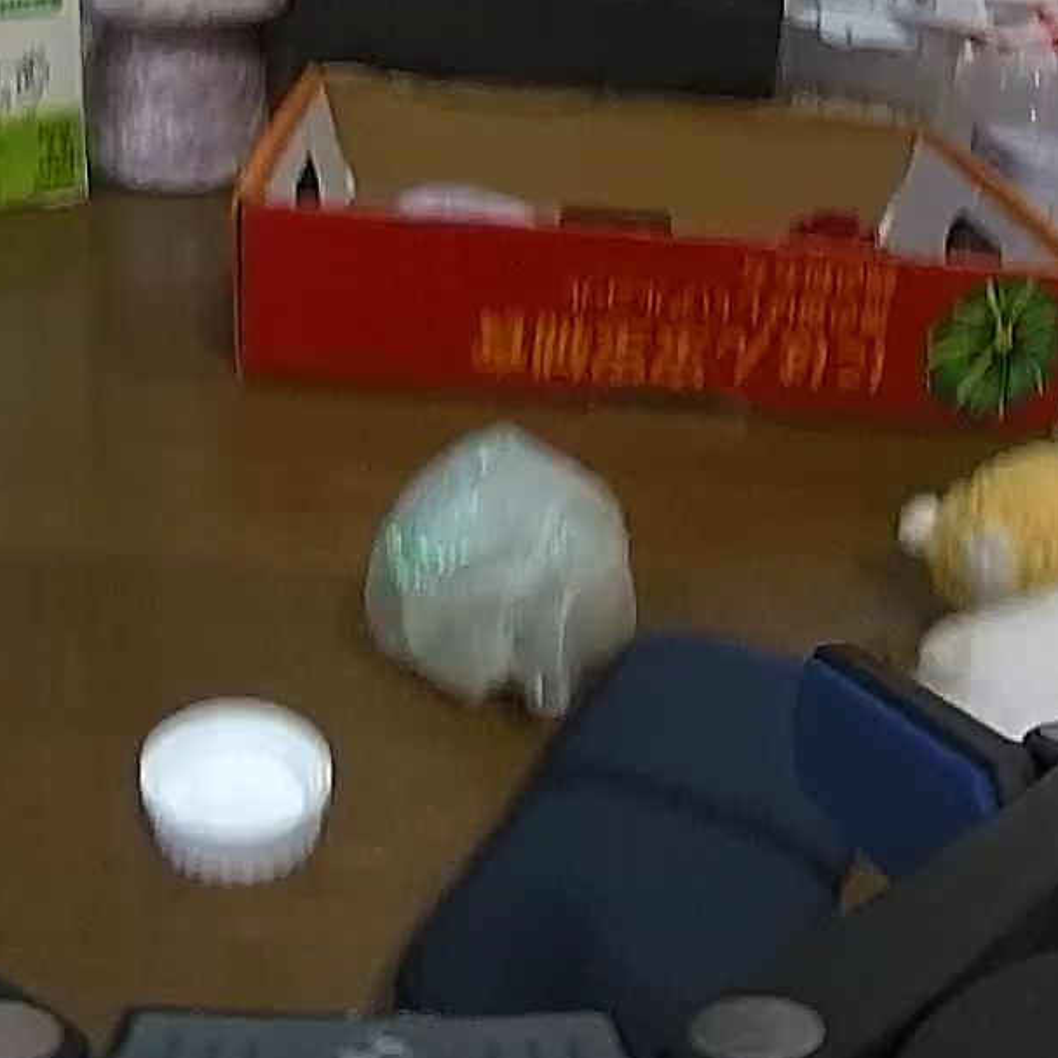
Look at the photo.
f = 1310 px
Prompt: Is the breadth of the white lid located at [234, 774] smaller than 1.8 cm?
Response: No

